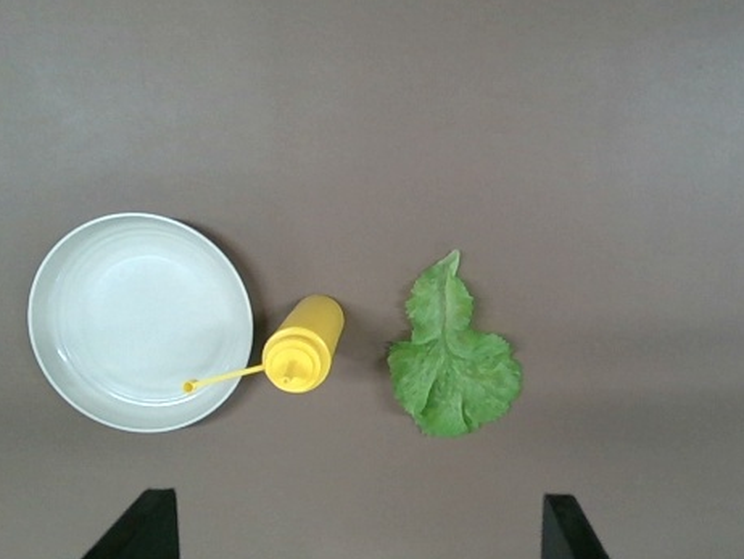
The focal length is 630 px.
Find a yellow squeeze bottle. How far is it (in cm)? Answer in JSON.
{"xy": [300, 350], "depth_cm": 42.7}
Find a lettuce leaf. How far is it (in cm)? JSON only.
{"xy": [458, 374], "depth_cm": 57.3}
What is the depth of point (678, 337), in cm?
58.1
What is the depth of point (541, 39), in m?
0.542
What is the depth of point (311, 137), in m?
0.552
